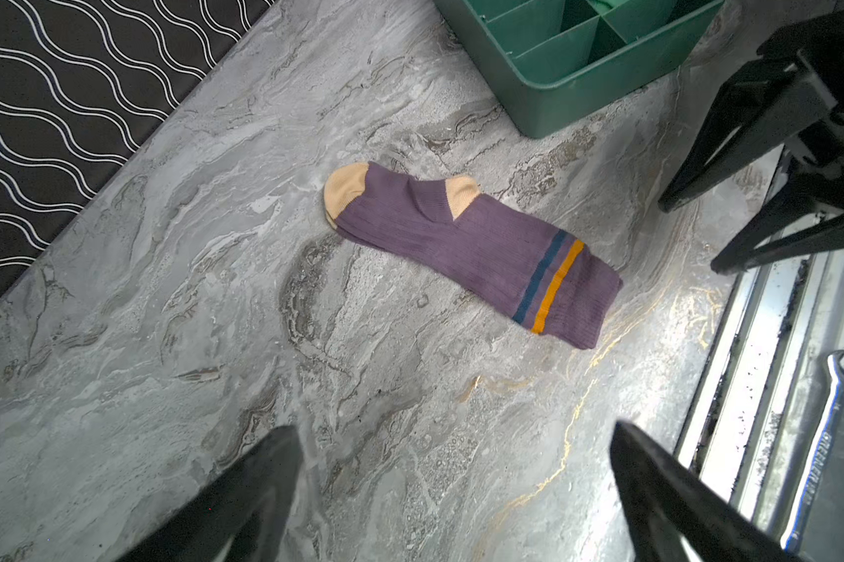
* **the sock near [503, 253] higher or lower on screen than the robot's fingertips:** Higher.
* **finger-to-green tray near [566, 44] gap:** 0.39 meters.
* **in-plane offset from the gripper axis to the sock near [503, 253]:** 0.05 meters to the right / 0.06 meters down.
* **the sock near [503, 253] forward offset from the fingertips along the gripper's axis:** 0.24 meters.
